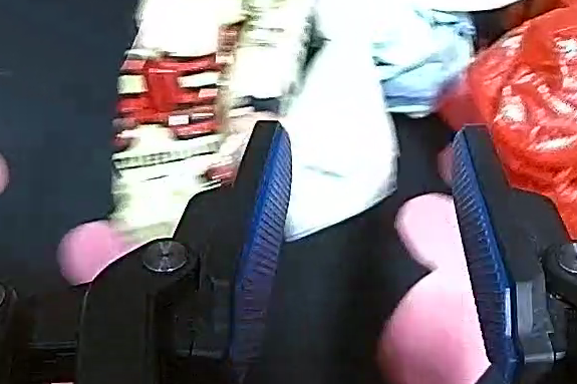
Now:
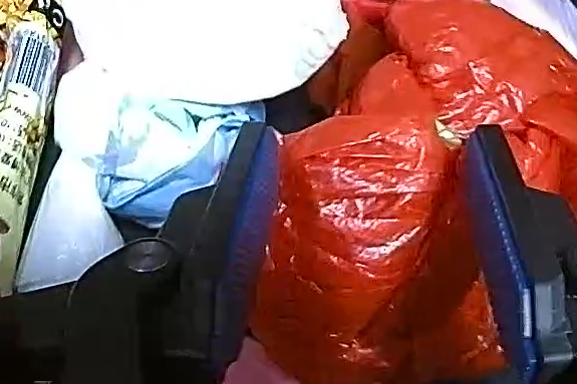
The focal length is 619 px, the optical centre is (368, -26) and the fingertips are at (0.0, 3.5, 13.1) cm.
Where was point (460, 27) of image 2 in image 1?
out of view
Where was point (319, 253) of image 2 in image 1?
[559, 105]
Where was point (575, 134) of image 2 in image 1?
out of view
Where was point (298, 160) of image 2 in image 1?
[546, 37]
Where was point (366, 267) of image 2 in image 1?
out of view
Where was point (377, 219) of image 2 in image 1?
out of view
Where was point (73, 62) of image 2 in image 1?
out of view
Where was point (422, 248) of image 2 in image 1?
out of view
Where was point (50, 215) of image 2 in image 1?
[318, 92]
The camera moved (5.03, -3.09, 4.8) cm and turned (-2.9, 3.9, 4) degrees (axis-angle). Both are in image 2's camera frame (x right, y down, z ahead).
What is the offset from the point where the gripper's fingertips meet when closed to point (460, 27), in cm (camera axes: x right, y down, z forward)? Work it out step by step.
Match in image 1: out of view, so can't triangulate
Estimated depth ≈ 14.9 cm
Right of the camera = (x - centre x) * depth / focal length = (460 - 368) * 14.9 / 619 = 2.2 cm
Down from the camera = (y - centre y) * depth / focal length = (27 - (-26)) * 14.9 / 619 = 1.3 cm
From the fingertips = (right, down, depth) - fingertips = (2.2, 1.3, 14.9) - (0.0, 3.5, 13.1) = (2.2, -2.2, 1.8) cm
Between the fingers? no
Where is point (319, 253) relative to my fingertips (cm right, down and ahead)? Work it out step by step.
Match in image 1: (559, 105)
Lens distortion: too large to triangulate
Estimated depth ≈ 11.1 cm
Right of the camera ≈ -0.9 cm
Down from the camera ≈ 5.4 cm
From the fingertips = (right, down, depth) - fingertips = (-0.9, 5.4, 11.1) - (0.0, 3.5, 13.1) = (-0.9, 1.9, -2.0) cm
Between the fingers? maybe
